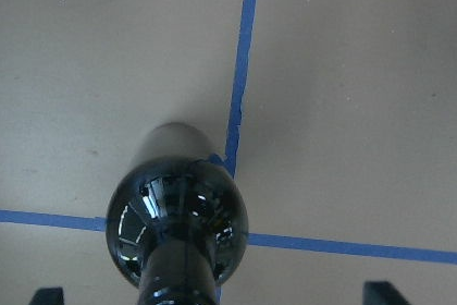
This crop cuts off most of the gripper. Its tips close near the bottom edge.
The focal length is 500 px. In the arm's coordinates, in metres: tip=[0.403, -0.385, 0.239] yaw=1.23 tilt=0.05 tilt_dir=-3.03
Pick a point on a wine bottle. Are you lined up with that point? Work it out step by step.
Wine bottle: at (171, 217)
Spot straight below the gripper: (208, 274)
Error right in the picture ~ -0.014 m
Error up in the picture ~ 0.007 m
Picture right, in the arm's axes = (cos(yaw), sin(yaw)) = (cos(1.23), sin(1.23)) = (0.334, 0.942)
Picture up, in the arm's axes = (-sin(yaw), cos(yaw)) = (-0.942, 0.334)
Move = error right * picture right + error up * picture up = -0.014 * (0.334, 0.942) + 0.007 * (-0.942, 0.334) = (-0.011, -0.011) m
Target = tip + move = (0.403, -0.385) + (-0.011, -0.011) = (0.392, -0.396) m
Distance to move = sqrt((-0.011)**2 + (-0.011)**2) = 0.016 m
Lined up (within 0.02 m)? 0.016 < 0.02, so yes
